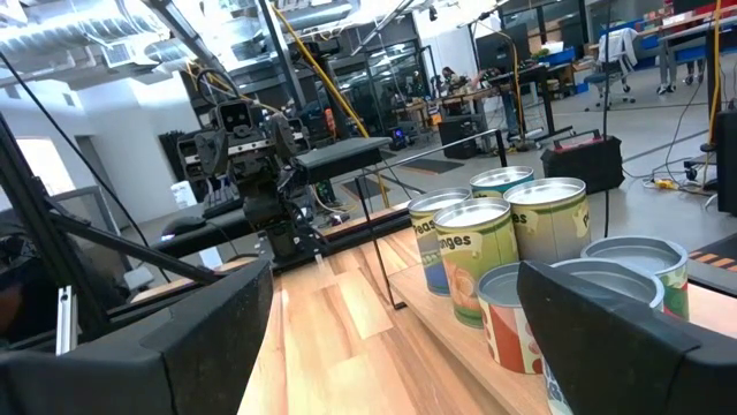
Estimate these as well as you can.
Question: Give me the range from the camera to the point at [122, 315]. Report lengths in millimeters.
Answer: Roughly 684 millimeters.

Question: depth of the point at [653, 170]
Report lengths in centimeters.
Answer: Roughly 277.9 centimeters.

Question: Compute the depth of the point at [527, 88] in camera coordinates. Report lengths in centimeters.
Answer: Roughly 397.3 centimeters.

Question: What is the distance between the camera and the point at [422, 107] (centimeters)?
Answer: Roughly 472.0 centimeters.

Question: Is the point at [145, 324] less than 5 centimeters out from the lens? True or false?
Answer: False.

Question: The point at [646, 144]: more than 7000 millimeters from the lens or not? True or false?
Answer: False.

